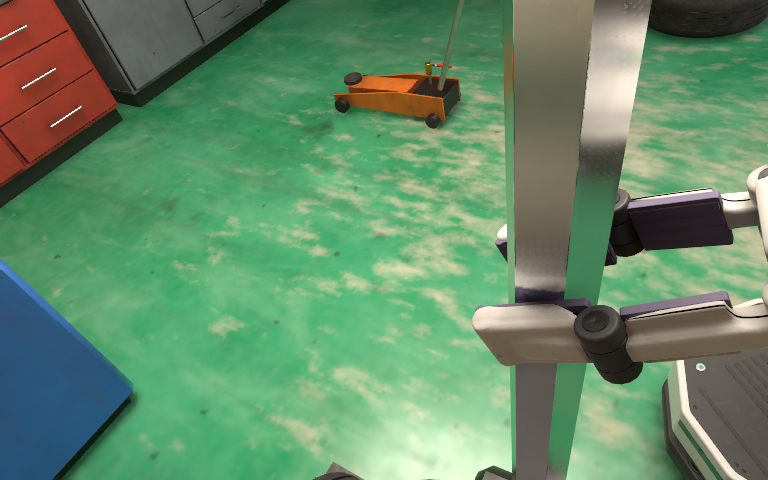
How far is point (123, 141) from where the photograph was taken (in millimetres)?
3033

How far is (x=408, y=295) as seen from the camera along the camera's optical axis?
6.058 ft

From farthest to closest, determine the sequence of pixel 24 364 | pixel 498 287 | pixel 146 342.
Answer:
pixel 146 342 → pixel 498 287 → pixel 24 364

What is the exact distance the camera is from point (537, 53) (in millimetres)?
124

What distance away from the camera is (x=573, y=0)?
11.2cm

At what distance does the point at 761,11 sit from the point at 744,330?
320.8cm

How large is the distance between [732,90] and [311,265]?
2.027 metres

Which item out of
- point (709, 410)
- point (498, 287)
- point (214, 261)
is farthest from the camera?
point (214, 261)

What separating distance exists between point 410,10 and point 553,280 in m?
3.771

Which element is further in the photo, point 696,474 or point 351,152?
point 351,152

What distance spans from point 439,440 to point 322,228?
103.4 cm

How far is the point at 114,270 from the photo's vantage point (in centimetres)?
223.9

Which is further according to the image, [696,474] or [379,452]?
[379,452]

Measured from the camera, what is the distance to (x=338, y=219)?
2.201 metres

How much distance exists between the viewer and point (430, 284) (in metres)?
1.863

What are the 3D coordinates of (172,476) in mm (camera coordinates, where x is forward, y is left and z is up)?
(1536, 630, -705)

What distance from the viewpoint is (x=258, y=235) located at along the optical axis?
222.4 cm

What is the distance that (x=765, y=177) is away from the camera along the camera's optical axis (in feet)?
0.521

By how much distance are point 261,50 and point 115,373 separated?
2610 millimetres

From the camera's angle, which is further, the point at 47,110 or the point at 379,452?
the point at 47,110

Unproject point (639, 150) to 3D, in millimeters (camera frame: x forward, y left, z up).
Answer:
(2154, -1068, 374)

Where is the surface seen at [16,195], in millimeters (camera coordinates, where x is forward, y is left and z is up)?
(2818, 2009, 243)

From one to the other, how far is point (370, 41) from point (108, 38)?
1.554 m
